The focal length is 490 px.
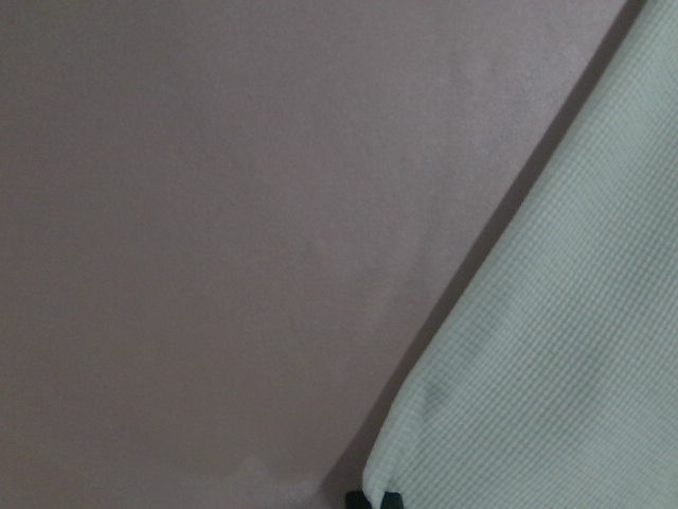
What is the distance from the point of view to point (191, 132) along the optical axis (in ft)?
0.441

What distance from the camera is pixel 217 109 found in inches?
5.33

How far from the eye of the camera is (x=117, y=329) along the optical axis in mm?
135

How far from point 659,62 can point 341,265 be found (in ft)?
0.415

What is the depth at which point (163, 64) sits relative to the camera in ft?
0.430

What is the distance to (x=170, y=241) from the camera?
0.136 metres

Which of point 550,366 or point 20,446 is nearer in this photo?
point 20,446

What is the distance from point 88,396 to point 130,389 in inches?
0.43

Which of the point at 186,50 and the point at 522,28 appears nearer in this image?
the point at 186,50

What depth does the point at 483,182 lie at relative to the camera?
0.156 m

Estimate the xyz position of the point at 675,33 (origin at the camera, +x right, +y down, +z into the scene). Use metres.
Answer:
(0.112, -0.075, 0.163)

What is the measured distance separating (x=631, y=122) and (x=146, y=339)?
0.551ft

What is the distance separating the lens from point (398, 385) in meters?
0.156

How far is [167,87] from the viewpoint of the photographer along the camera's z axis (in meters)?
0.132

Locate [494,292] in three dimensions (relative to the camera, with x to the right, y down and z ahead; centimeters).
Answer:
(4.9, 1.1, 15.7)

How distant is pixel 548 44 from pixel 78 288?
0.518ft

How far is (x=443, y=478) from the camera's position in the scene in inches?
6.01

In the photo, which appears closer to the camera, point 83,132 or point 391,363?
point 83,132

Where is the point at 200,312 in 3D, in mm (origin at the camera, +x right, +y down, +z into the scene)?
(-39, 16, 140)

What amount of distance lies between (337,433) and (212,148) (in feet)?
0.305
